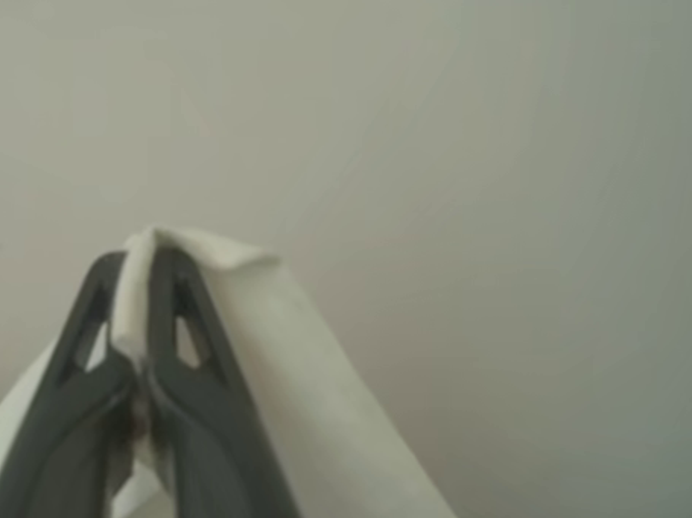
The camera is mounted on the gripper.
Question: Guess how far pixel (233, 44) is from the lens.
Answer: 289 millimetres from the camera.

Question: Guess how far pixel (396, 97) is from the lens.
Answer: 316 millimetres from the camera.

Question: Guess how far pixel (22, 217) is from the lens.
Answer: 302 millimetres from the camera.

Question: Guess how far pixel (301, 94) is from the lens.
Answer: 306 millimetres from the camera.

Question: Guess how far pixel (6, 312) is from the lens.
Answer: 321 millimetres from the camera.

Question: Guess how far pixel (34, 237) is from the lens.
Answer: 307 millimetres from the camera.

